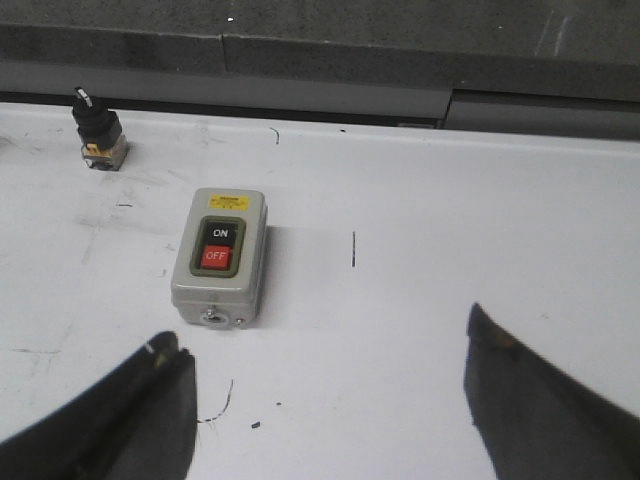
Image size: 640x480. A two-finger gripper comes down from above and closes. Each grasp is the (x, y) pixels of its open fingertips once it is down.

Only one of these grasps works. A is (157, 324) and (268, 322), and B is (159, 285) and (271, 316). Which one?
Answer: B

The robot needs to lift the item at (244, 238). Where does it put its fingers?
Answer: [[174, 256], [274, 260]]

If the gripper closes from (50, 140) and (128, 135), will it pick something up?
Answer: No

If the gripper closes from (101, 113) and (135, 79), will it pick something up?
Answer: No

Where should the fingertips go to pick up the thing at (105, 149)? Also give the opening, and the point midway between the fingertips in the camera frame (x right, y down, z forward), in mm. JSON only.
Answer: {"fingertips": [[64, 128], [124, 112]], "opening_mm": 51, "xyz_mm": [-197, -96, 439]}

